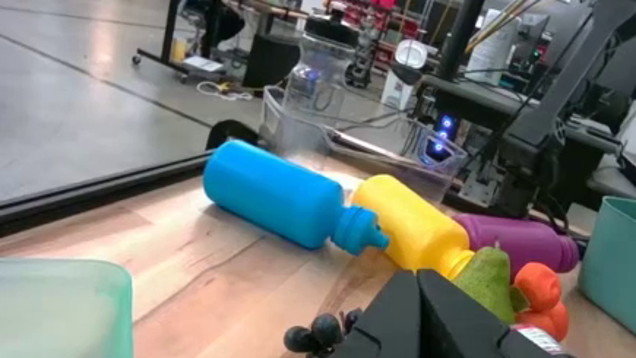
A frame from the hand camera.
> Which side of the blue bottle at x=263, y=187 needs a block so the yellow bottle at x=430, y=244 can't slide sideways into it, right or left, from the camera's view?
right
> To stack the yellow bottle at x=430, y=244 on top of the black lid, which way across the picture must the yellow bottle at x=430, y=244 be moved, left or right?
left
